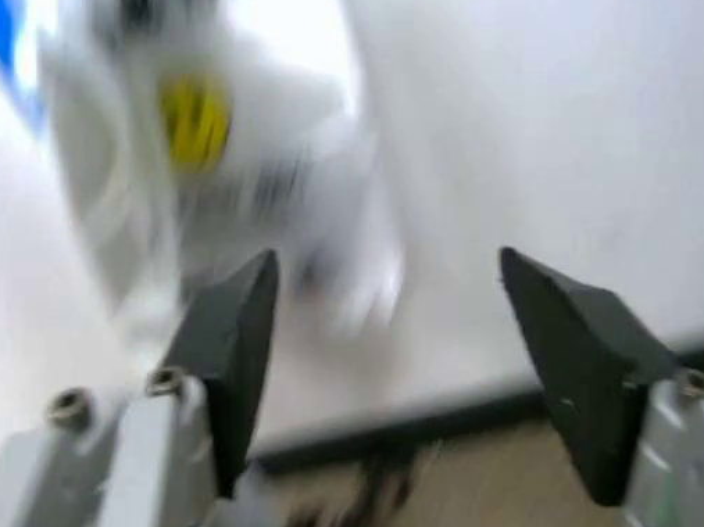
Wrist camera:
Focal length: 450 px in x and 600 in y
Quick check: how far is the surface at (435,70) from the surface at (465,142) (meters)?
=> ~0.055m
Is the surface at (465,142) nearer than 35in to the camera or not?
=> yes
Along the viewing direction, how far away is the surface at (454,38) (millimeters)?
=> 359mm or so.
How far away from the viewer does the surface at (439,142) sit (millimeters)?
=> Depth: 391mm.
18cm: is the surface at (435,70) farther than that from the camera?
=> yes
